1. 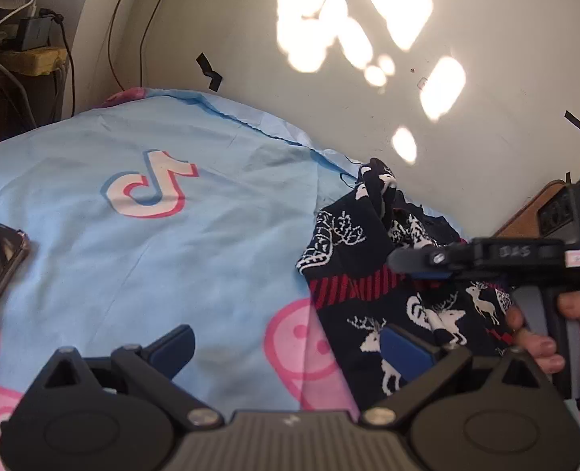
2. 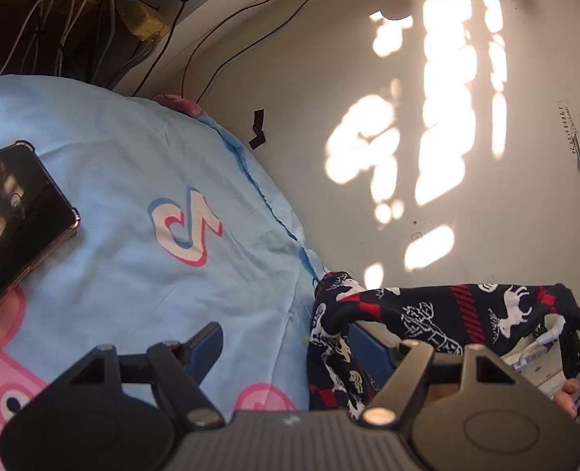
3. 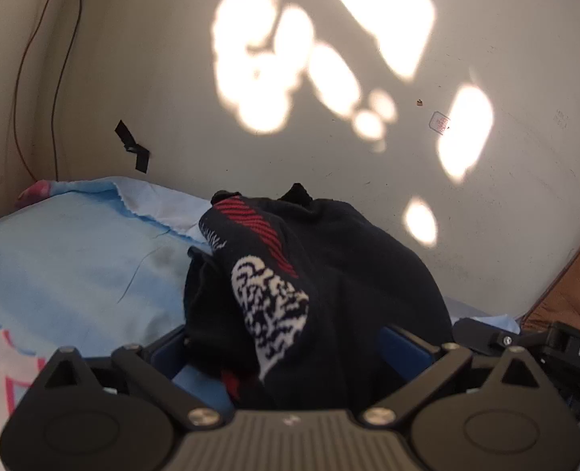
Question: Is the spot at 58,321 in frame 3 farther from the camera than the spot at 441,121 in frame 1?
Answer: no

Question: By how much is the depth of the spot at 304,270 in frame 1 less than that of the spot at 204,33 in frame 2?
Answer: 21.0 cm

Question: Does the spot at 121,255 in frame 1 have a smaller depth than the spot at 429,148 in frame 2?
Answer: yes

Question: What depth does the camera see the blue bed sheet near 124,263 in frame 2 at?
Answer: 17.6 cm

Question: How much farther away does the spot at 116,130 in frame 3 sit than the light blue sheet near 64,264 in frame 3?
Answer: 15.4 cm

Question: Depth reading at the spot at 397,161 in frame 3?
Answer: 33.7 cm

